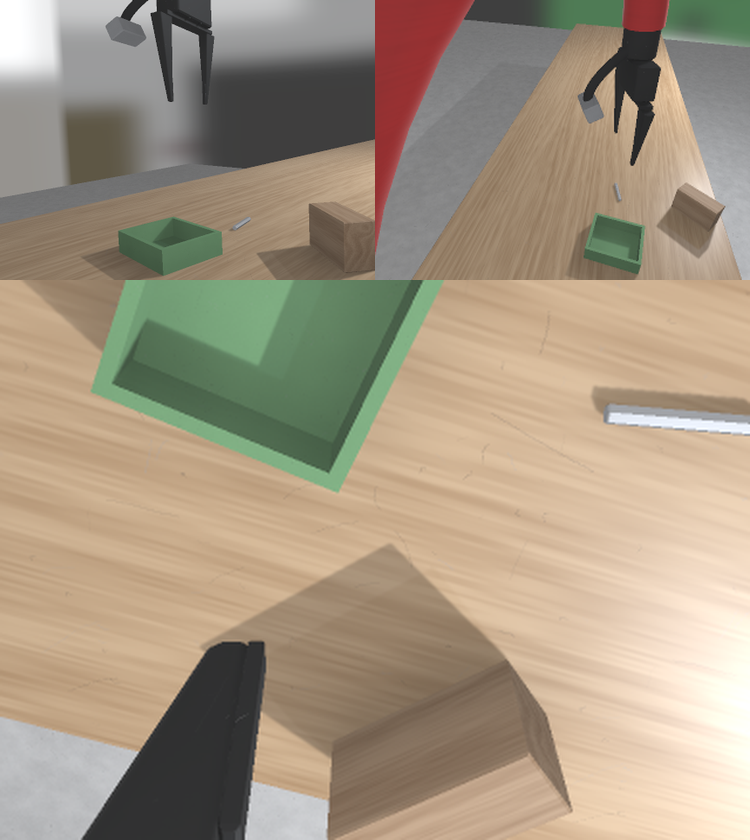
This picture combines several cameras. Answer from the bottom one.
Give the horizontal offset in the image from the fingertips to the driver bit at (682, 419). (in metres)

0.084 metres right, approximately.

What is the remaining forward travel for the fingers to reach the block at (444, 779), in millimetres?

144 millimetres along the approach axis.

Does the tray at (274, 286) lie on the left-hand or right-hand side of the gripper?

Left!

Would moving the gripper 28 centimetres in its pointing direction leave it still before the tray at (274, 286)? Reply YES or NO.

NO

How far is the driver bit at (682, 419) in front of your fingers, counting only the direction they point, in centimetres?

About 18.2 centimetres along the axis.

